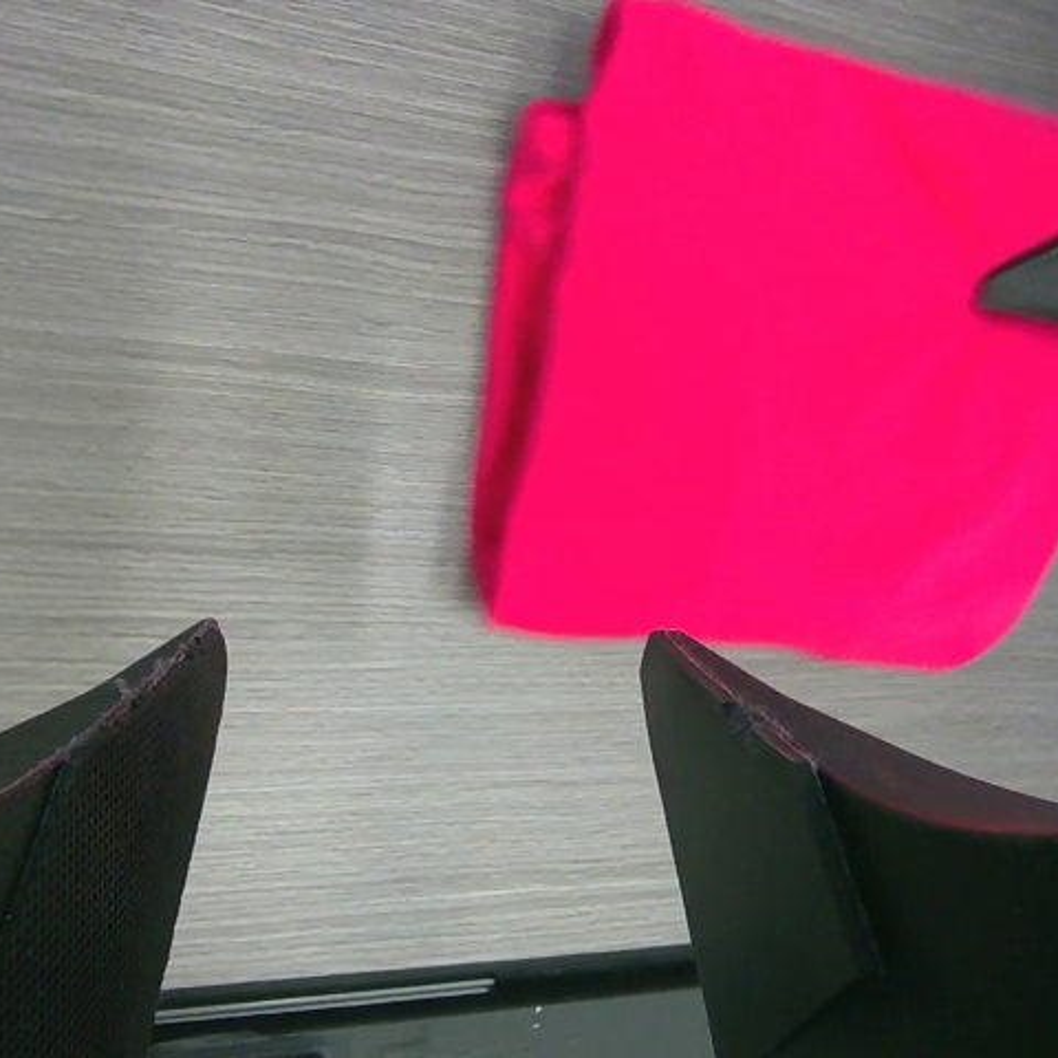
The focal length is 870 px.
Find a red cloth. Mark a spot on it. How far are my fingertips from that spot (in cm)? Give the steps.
Where the fingertips would meet: pixel (441, 640), depth ~ 14.9 cm
Red cloth: pixel (763, 430), depth ~ 33.4 cm
Forward = object depth - fingertip depth = 33.4 - 14.9 = 18.5 cm
Right of the fingertips ~ 12.0 cm
Down from the fingertips ~ -5.8 cm
Distance = sqrt(forward**2 + right**2 + down**2) = sqrt(18.5**2 + 12.0**2 + (-5.8)**2) = 22.8 cm
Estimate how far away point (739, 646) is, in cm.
36.7
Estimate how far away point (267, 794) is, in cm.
31.4
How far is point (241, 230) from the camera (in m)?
0.296
